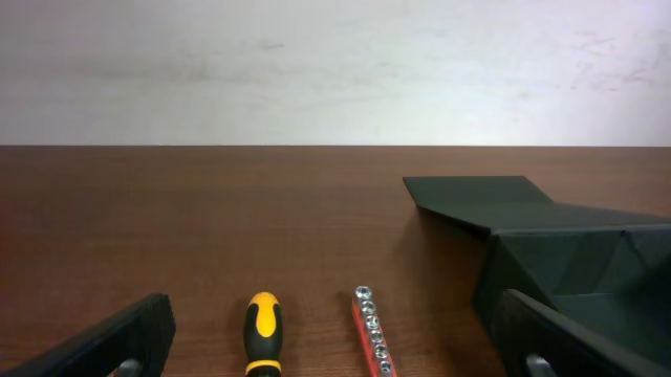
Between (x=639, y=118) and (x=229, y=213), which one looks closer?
(x=229, y=213)

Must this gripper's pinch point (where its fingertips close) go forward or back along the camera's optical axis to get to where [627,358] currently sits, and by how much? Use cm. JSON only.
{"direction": "back", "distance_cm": 3.7}

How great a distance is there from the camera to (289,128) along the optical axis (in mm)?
619

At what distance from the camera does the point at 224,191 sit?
488 millimetres

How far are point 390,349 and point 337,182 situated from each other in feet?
0.937

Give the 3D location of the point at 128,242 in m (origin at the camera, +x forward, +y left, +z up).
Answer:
(0.382, 0.237, -0.060)

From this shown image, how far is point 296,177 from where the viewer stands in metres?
0.532

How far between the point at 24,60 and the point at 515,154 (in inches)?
32.86

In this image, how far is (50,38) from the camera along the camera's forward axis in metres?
0.506

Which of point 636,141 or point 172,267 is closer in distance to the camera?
point 172,267

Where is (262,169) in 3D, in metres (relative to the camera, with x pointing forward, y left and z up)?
(0.551, 0.121, 0.033)

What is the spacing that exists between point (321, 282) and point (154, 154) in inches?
15.85

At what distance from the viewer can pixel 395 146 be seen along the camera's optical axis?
0.654 metres

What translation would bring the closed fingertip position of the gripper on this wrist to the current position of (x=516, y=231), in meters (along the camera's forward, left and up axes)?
(0.194, -0.154, -0.003)

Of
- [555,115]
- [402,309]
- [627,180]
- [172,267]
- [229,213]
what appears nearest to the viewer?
[402,309]

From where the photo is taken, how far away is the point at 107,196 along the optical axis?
46.0 centimetres

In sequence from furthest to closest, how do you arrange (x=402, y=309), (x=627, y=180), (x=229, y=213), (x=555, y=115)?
(x=555, y=115), (x=627, y=180), (x=229, y=213), (x=402, y=309)

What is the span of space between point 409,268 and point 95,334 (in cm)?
32.9

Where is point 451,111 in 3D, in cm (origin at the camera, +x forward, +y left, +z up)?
(62.8, -21.0, 14.4)

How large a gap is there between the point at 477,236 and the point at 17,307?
1.553 feet

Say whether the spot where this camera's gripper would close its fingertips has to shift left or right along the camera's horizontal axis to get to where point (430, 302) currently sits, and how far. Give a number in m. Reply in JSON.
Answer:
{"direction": "right", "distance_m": 0.090}

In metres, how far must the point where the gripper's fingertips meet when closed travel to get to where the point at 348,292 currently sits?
0.247

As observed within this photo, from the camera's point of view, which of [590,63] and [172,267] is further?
[590,63]

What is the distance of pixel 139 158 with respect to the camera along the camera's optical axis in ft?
1.832

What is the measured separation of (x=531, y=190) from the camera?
52.5 centimetres

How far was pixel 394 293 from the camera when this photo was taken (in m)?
0.334

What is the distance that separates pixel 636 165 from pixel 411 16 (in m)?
0.500
